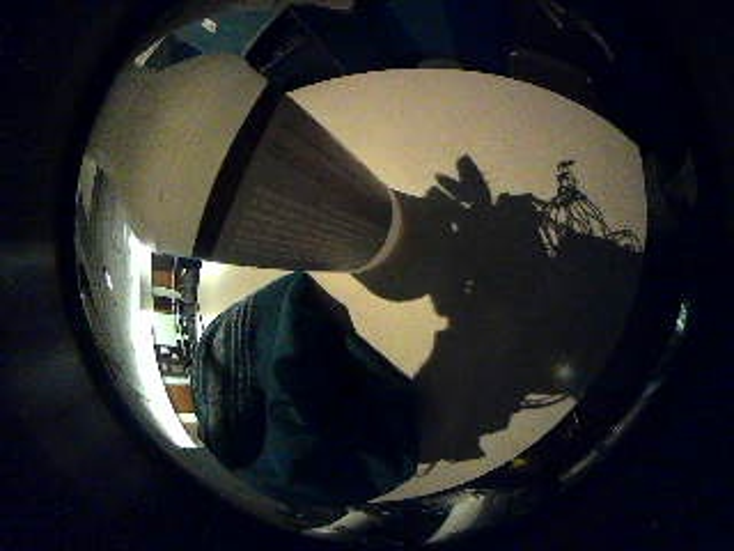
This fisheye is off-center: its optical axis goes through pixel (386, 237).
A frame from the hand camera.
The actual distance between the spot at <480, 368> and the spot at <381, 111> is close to 26 cm.
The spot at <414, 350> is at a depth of 11 cm.
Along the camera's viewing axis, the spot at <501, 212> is 11 cm out.
